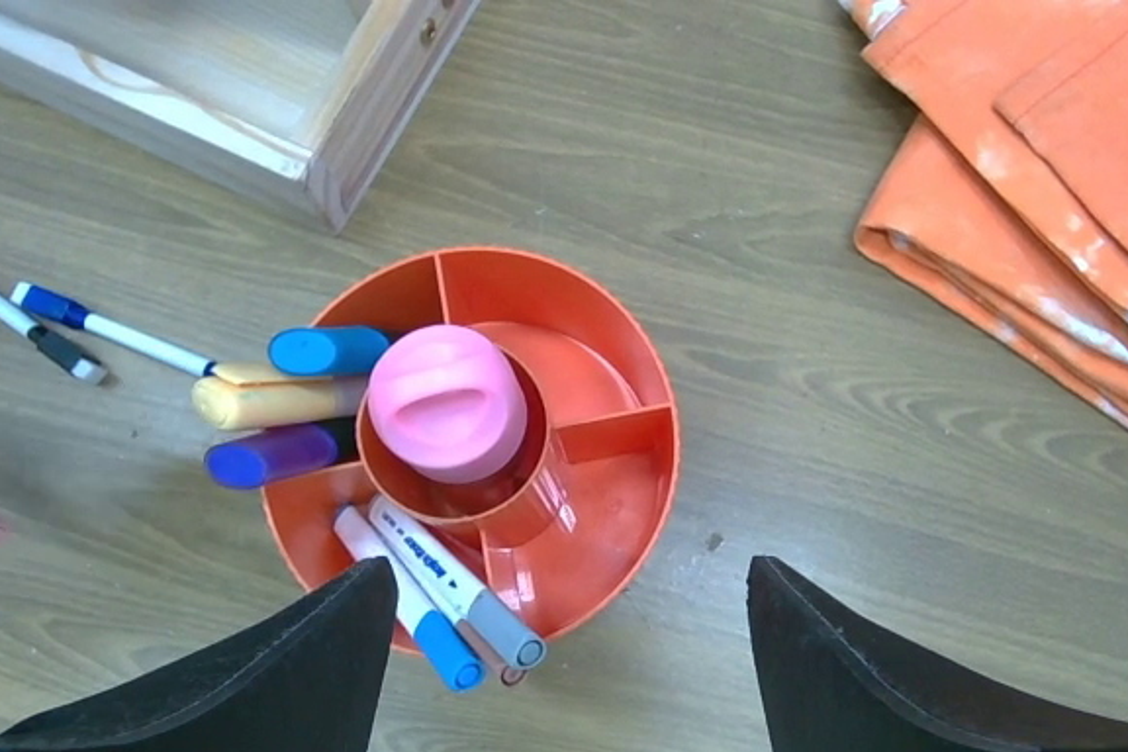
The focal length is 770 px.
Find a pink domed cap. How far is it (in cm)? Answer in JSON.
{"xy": [447, 410], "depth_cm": 20.8}
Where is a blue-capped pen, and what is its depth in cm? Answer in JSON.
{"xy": [34, 298], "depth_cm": 37.3}
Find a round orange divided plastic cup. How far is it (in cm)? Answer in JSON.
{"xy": [557, 543], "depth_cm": 33.1}
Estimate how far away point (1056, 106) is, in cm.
35.7
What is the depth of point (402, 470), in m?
0.249
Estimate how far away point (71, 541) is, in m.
0.364
